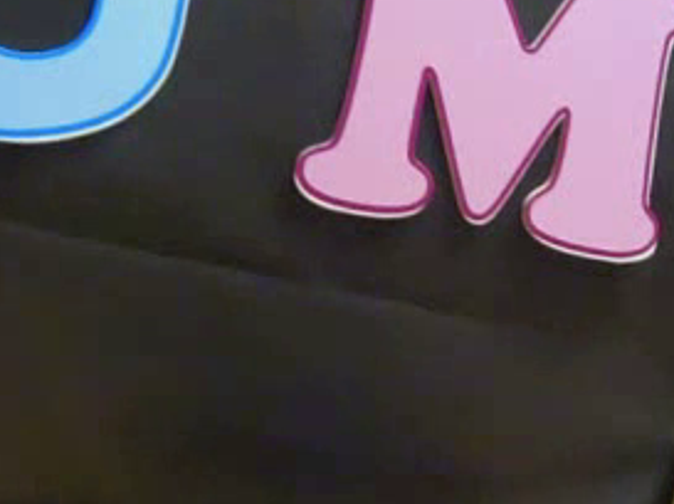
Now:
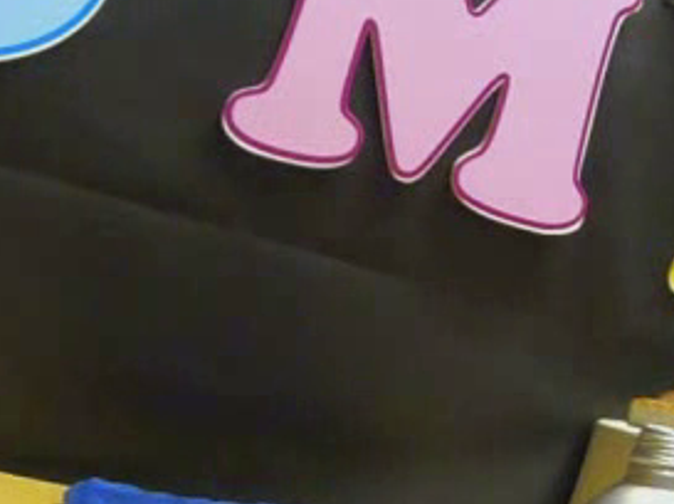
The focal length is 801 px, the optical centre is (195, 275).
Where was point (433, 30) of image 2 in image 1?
[490, 71]
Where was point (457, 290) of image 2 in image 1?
[538, 326]
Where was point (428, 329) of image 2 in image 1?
[514, 367]
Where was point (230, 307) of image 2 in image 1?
[319, 359]
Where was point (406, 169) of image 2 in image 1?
[477, 211]
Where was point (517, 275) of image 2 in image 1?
[594, 305]
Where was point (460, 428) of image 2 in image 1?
[553, 462]
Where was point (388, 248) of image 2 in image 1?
[467, 290]
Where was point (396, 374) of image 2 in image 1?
[486, 413]
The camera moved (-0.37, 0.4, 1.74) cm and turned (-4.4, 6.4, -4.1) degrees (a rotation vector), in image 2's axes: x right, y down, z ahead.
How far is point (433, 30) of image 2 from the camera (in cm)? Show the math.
Match in image 1: (490, 71)
Lens distortion: too large to triangulate
Depth by eye ≈ 66.3 cm
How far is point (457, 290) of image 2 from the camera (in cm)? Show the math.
Match in image 1: (538, 326)
Lens distortion: too large to triangulate
Depth by eye ≈ 70.0 cm
